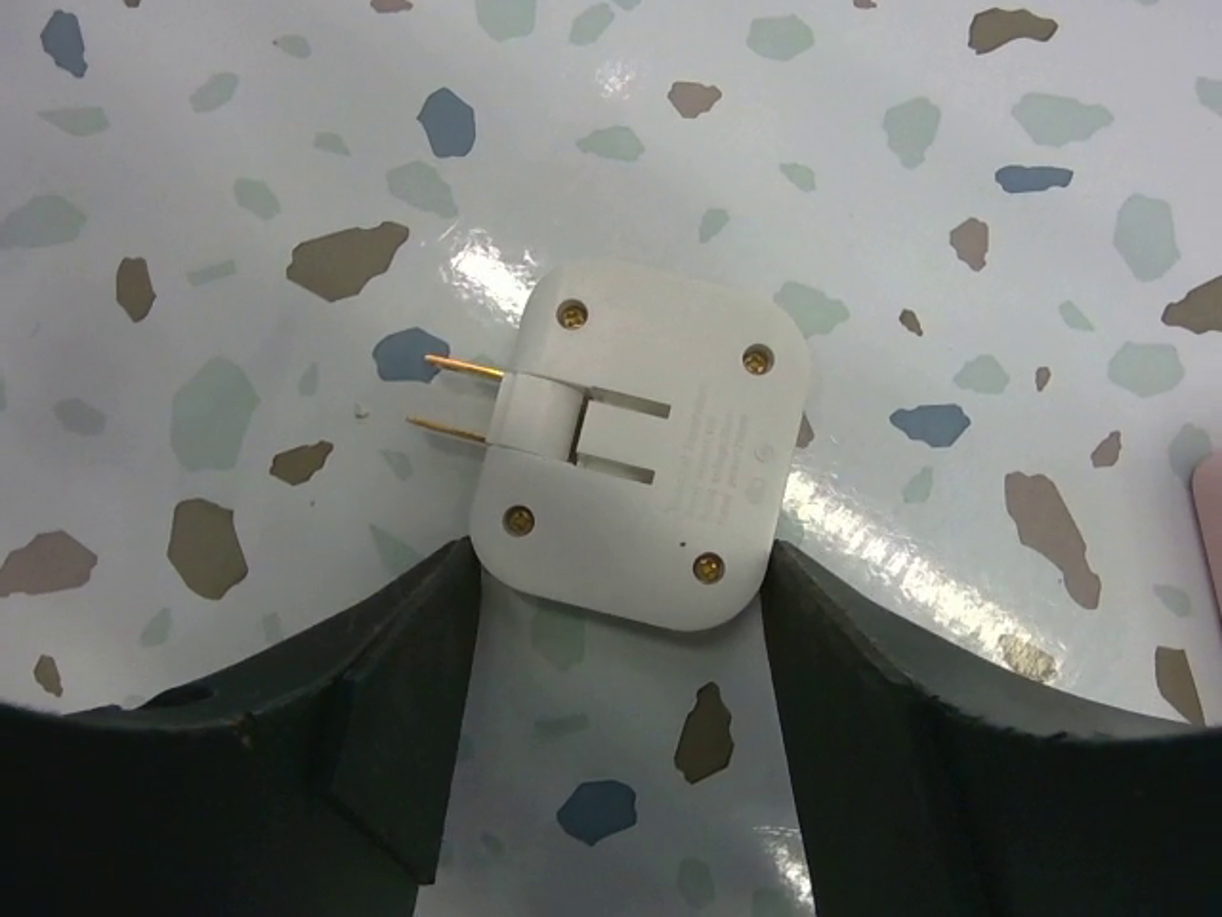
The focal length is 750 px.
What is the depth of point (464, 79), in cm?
16.1
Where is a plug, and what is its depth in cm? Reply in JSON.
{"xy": [638, 438], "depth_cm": 13.8}
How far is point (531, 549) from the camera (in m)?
0.138
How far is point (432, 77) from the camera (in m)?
0.161
